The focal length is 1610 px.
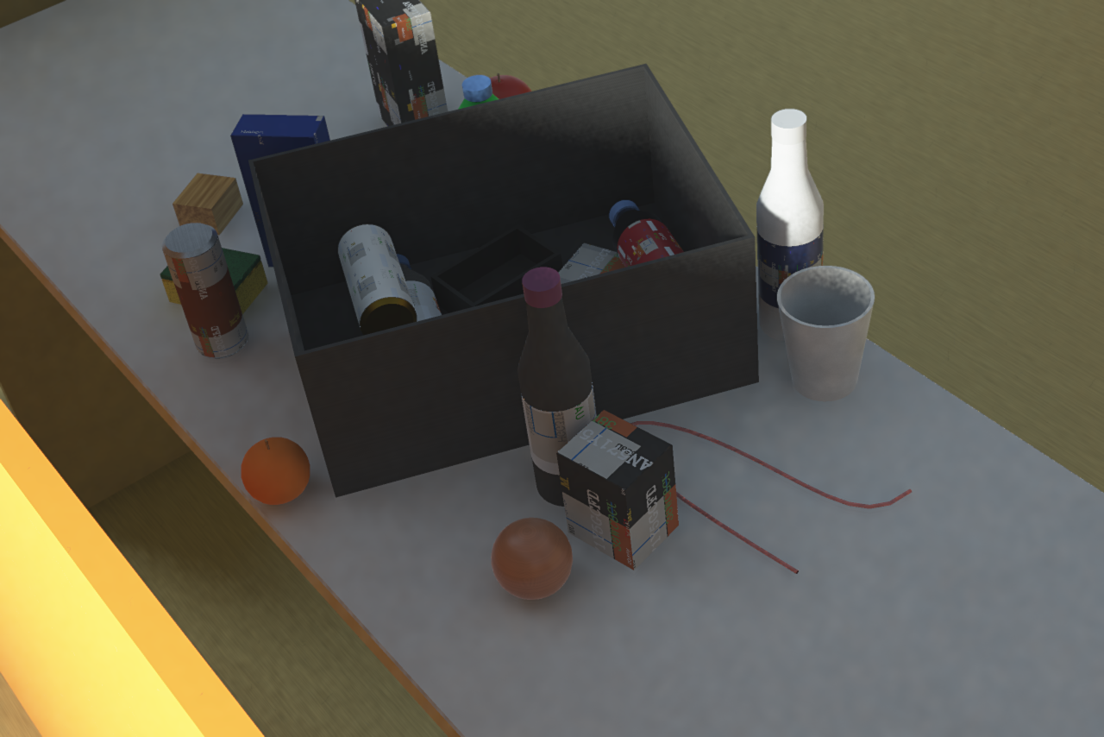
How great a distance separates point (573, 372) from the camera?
1.299 meters

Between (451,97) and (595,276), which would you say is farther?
(451,97)

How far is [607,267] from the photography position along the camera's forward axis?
1.581 meters

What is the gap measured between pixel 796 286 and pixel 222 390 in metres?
0.558

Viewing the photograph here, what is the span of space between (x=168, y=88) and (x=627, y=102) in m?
0.666

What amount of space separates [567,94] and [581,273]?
0.176 metres

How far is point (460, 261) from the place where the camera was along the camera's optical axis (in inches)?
62.93

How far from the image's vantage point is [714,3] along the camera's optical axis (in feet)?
11.816

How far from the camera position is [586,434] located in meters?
1.315

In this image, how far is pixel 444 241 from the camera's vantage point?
5.424 feet

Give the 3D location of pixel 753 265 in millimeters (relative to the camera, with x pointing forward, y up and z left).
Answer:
(1387, 89, -174)

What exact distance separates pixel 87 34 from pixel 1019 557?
55.03 inches

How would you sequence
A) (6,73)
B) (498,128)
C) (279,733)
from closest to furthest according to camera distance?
(498,128), (6,73), (279,733)

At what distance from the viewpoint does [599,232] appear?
1667 millimetres

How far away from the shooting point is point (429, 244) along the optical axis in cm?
165.1

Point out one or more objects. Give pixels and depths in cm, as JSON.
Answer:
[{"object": "block", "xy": [209, 201], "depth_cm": 172.6}]

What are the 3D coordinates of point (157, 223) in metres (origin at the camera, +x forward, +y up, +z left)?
(1.769, 0.160, 0.434)

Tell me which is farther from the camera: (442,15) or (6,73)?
(442,15)
